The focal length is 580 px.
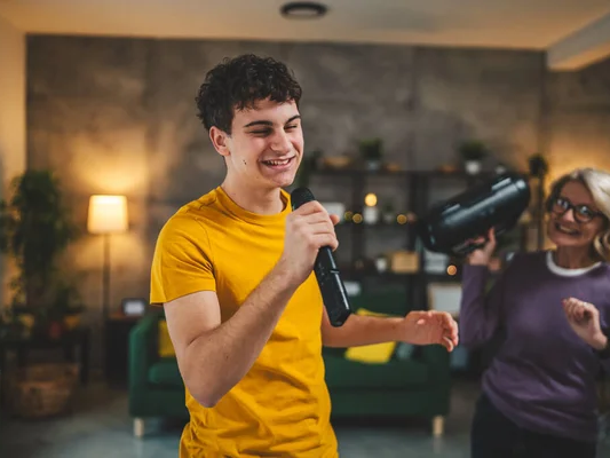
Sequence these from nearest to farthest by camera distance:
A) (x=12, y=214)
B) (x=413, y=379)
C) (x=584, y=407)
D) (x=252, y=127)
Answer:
(x=252, y=127) → (x=584, y=407) → (x=413, y=379) → (x=12, y=214)

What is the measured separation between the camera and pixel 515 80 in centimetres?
536

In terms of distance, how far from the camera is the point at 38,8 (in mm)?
4288

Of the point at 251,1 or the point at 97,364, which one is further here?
the point at 97,364

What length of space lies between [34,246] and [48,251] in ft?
0.34

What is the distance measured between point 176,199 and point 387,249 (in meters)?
1.94

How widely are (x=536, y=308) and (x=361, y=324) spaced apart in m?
0.65

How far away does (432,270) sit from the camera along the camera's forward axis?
5038mm

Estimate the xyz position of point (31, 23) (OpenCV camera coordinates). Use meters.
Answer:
(-2.21, -1.66, 4.68)

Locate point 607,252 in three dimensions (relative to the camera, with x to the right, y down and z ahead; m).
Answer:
(0.88, 0.07, 1.72)

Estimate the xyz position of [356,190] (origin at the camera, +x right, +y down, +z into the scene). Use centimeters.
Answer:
(46, -34, 521)

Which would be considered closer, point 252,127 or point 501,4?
point 252,127

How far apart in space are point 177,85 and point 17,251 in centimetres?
193

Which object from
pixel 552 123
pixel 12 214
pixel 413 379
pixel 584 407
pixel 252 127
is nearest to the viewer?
pixel 252 127

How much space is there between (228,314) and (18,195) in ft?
12.6

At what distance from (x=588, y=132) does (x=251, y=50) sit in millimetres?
3156

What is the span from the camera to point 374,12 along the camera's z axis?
170 inches

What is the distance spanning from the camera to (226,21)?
4.54 metres

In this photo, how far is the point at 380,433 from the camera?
3772 millimetres

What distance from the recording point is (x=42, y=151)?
5.02m

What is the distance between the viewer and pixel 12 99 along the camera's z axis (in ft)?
15.2

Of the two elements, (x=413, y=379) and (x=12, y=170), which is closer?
(x=413, y=379)

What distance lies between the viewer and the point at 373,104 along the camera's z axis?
17.3ft
